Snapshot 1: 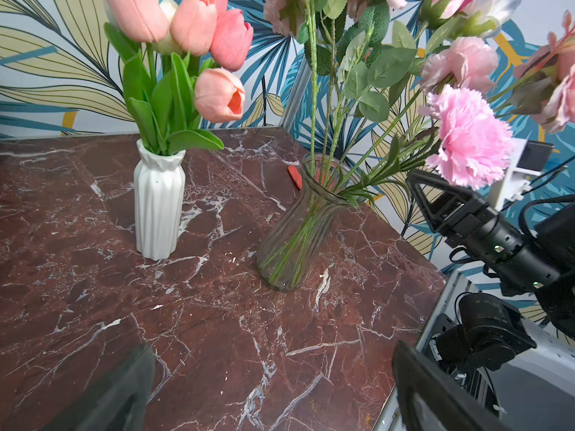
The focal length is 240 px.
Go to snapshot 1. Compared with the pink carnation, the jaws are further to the left in the image.
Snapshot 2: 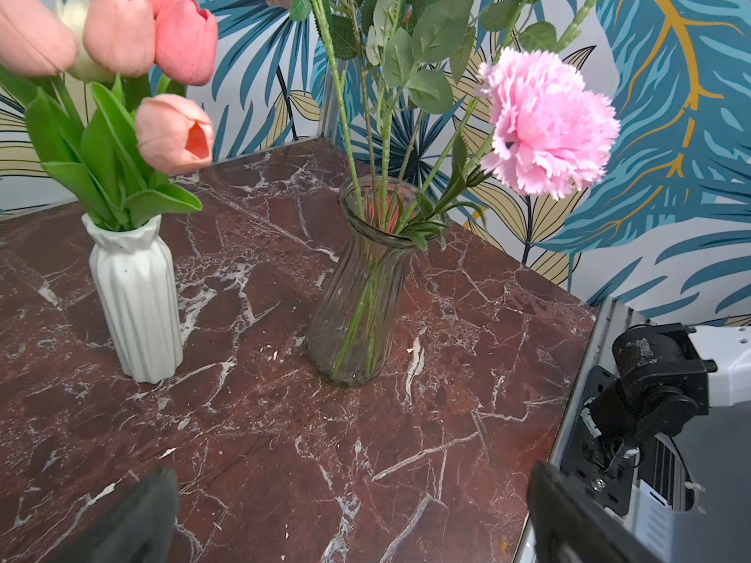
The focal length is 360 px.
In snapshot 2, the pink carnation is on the right.
